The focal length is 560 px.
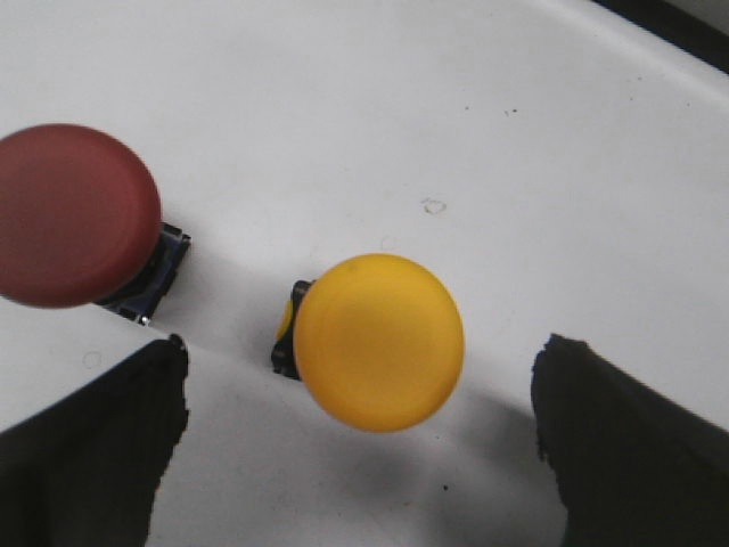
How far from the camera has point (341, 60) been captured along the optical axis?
218 mm

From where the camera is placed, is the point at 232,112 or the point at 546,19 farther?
the point at 546,19

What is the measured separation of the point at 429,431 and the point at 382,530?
0.04 meters

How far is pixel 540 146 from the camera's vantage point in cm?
22.8

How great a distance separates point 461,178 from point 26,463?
0.584 feet

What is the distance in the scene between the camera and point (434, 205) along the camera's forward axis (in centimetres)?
21.4

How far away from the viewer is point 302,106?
21.1 centimetres

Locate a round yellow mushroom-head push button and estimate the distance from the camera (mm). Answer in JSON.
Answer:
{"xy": [378, 343], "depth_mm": 123}

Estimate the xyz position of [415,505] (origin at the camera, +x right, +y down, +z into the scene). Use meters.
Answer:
(0.017, 0.086, 0.191)

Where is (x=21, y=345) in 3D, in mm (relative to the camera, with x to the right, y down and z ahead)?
(-108, 30, 177)

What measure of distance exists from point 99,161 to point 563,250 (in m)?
0.17

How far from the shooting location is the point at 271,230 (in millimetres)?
200

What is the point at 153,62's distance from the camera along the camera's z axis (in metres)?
0.20

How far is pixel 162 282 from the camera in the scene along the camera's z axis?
164 mm

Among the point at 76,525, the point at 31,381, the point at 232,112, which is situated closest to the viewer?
the point at 76,525

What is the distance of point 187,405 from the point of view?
0.368 feet

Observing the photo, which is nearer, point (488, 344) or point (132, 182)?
point (132, 182)

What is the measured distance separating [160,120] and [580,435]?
0.17 m
